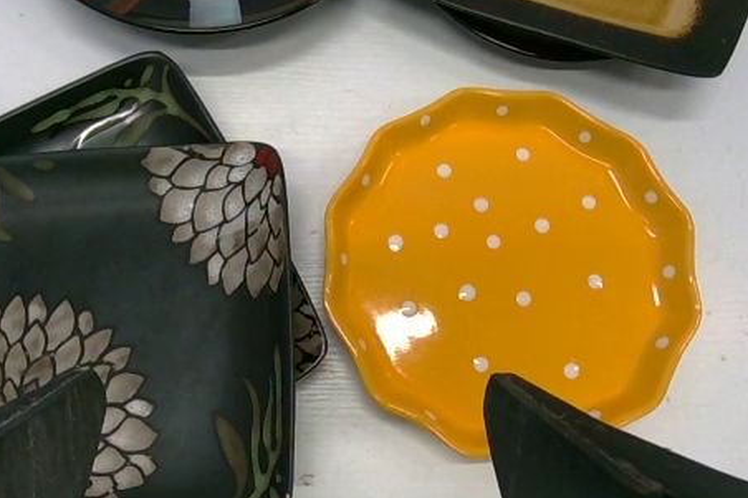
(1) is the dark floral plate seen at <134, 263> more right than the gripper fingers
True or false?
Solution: False
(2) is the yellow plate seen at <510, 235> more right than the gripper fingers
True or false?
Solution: True
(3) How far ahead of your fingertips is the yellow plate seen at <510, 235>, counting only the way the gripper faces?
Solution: Approx. 16.7 cm
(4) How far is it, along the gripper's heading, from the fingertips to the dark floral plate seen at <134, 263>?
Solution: Approx. 13.8 cm
